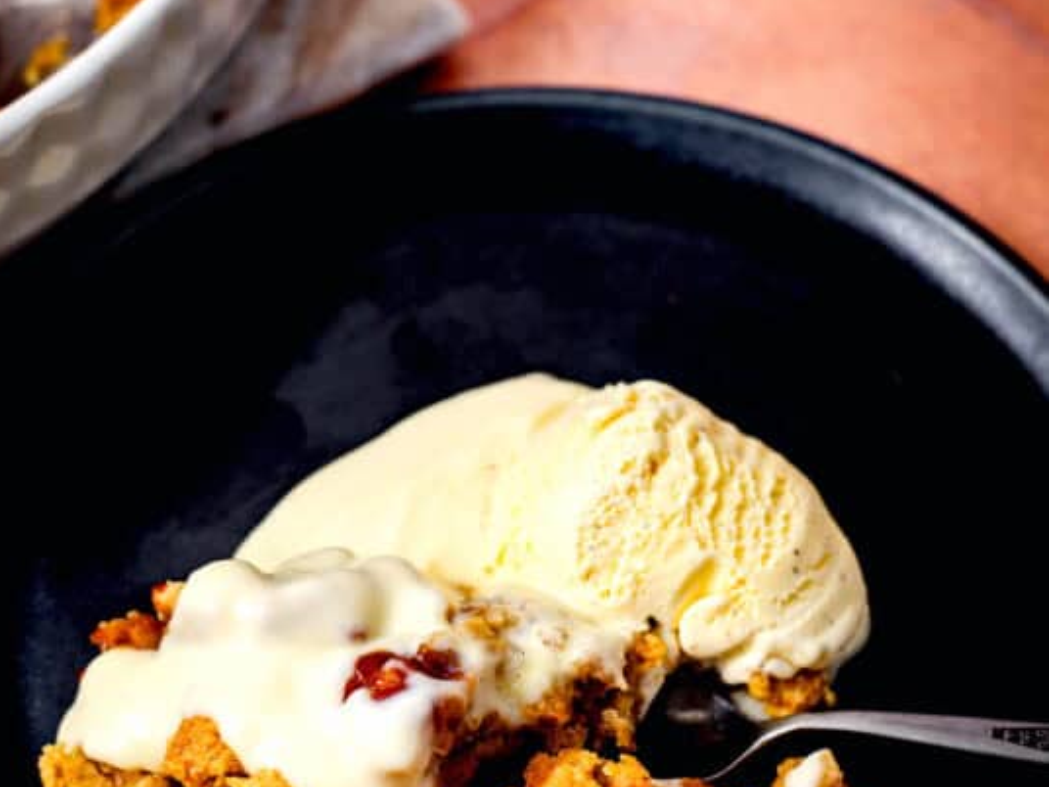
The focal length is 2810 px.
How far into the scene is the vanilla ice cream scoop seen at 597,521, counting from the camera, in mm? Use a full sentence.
In camera coordinates, the vanilla ice cream scoop seen at 597,521 has a depth of 412 mm.
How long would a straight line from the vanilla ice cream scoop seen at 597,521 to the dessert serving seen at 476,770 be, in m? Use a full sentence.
The actual distance between the vanilla ice cream scoop seen at 597,521 and the dessert serving seen at 476,770 is close to 0.042 m.
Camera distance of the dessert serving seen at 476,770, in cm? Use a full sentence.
From the lens, the dessert serving seen at 476,770 is about 39.5 cm away.
